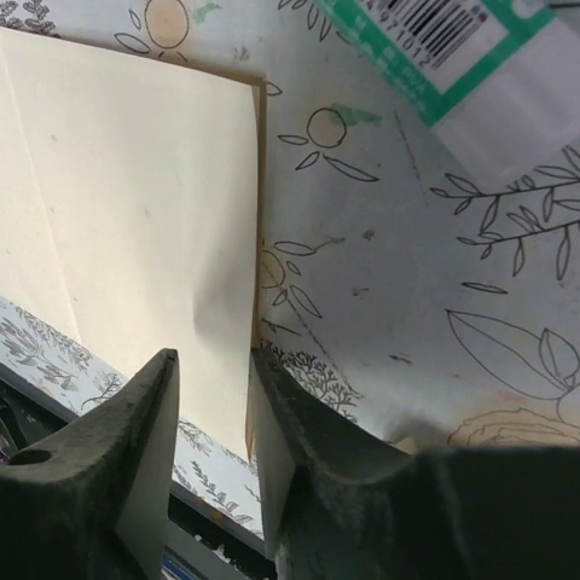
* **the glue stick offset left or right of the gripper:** 0.04 m right.
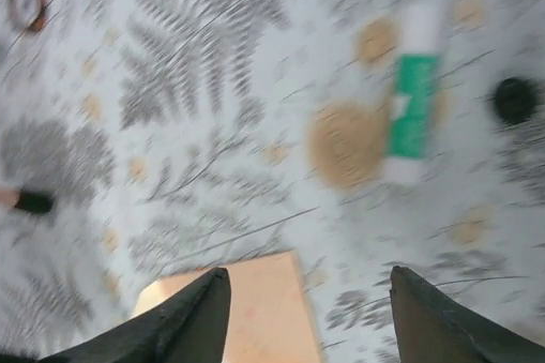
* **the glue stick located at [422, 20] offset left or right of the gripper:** 0.05 m right.
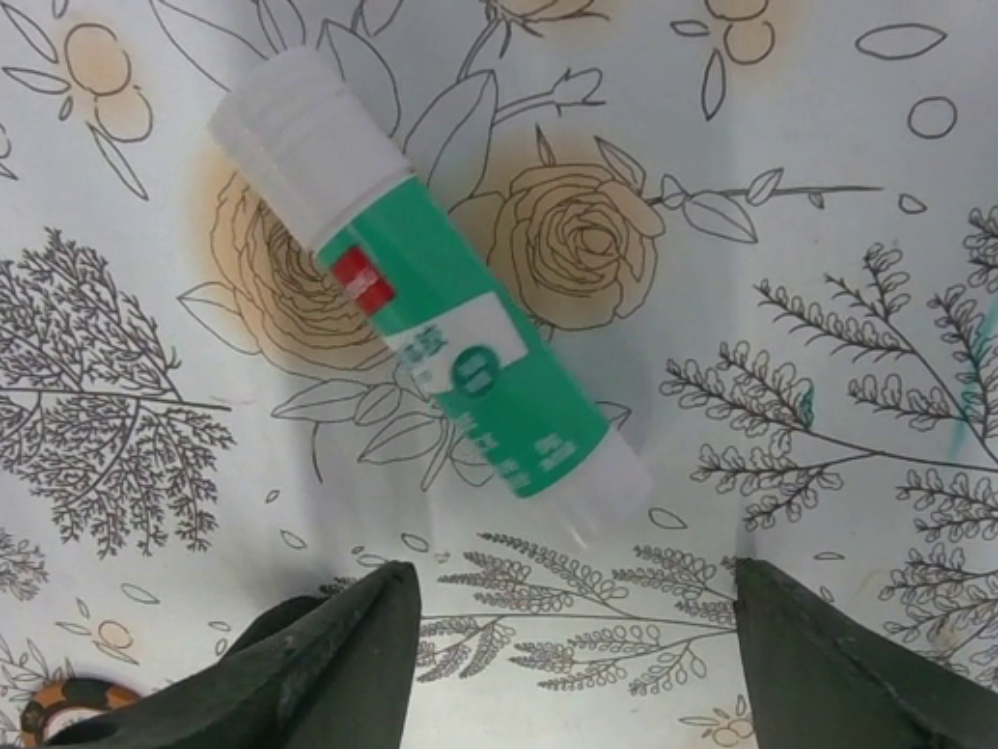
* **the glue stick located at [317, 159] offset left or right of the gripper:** 0.04 m left.
